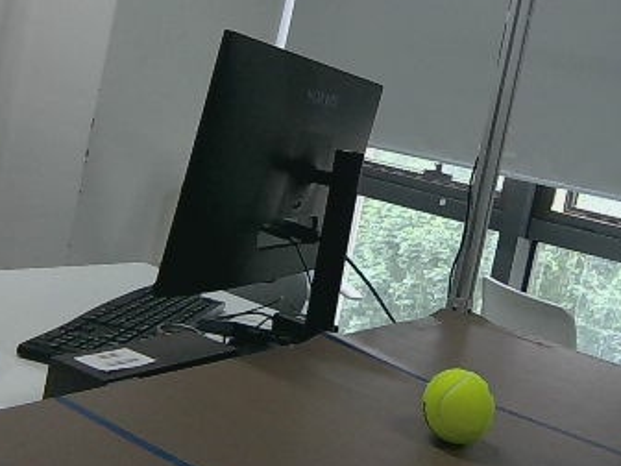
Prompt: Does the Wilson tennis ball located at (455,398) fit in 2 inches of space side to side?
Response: no

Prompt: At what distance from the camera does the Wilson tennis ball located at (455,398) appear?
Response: 785 millimetres

